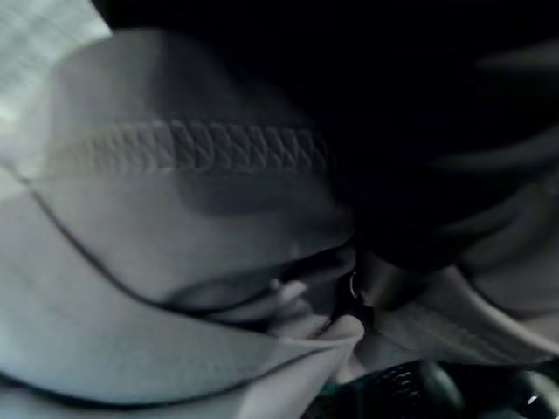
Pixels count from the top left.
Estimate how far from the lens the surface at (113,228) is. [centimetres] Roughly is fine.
7
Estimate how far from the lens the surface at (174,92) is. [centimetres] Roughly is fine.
6
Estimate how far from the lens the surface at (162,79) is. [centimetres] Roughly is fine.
6
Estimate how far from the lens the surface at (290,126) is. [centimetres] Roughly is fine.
7
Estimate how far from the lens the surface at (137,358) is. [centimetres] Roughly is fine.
8
